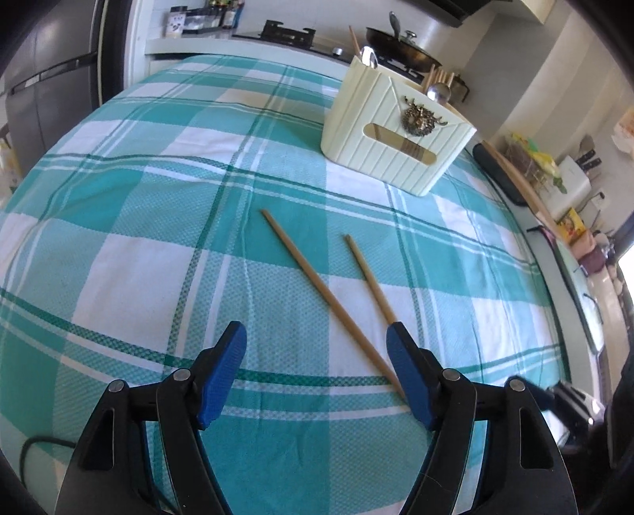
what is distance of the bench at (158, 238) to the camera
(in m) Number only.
0.150
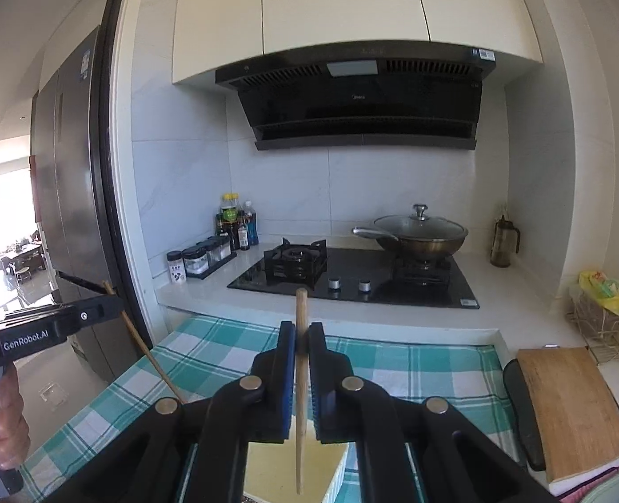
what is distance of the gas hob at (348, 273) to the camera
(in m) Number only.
0.894
